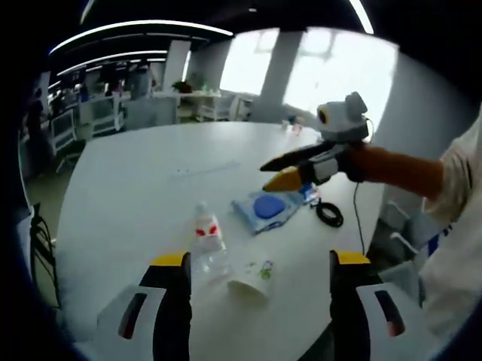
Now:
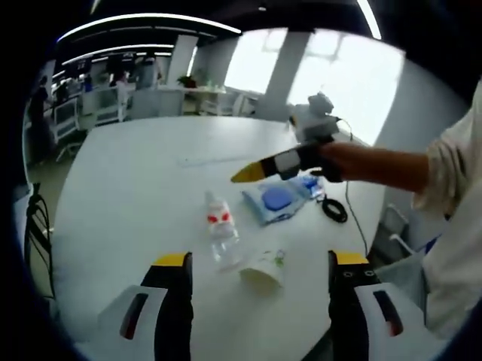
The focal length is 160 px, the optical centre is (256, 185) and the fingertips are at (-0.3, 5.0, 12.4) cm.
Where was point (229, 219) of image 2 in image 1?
[217, 232]
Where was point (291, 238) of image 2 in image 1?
[281, 247]
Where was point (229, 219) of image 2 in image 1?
[216, 232]
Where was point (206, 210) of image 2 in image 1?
[195, 224]
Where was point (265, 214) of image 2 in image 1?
[255, 223]
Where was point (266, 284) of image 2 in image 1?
[252, 296]
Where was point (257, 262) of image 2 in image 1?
[243, 274]
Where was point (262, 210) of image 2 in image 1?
[252, 220]
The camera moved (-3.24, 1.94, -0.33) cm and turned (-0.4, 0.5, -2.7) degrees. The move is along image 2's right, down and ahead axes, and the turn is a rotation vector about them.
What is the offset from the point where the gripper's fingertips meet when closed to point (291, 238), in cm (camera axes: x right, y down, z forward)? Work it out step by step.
Match in image 1: (281, 247)
Lens distortion: small
Without the rotation = (281, 247) rotated by (0.4, -0.5, 2.7) degrees = (277, 247)
Disparity in x = 277 − 291 = -14 px
Pixels from centre = 277 − 256 = 21 px
Depth = (focal length × move right − pixels from centre × move ahead) ÷ disparity = (160 × (-3.24) − 21 × (-0.33)) ÷ (-14) = (-518.4 − (-6.93)) ÷ (-14) = -511.47 ÷ (-14) = 36.5 cm
Right of the camera ≈ 8.4 cm
Down from the camera ≈ 12.8 cm
Offset = (right, down, depth) − fingertips = (8.4, 12.8, 36.5) − (-0.3, 5.0, 12.4) = (8.7, 7.8, 24.1) cm
Would the fingertips close on that exact spot? no
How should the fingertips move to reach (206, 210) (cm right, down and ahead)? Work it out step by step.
Match in image 1: (195, 224)
Lens distortion: too large to triangulate
Depth by eye ≈ 36.1 cm
Right of the camera ≈ -11.7 cm
Down from the camera ≈ 6.0 cm
Offset = (right, down, depth) − fingertips = (-11.7, 6.0, 36.1) − (-0.3, 5.0, 12.4) = (-11.4, 1.0, 23.7) cm
Would the fingertips close on that exact spot? no
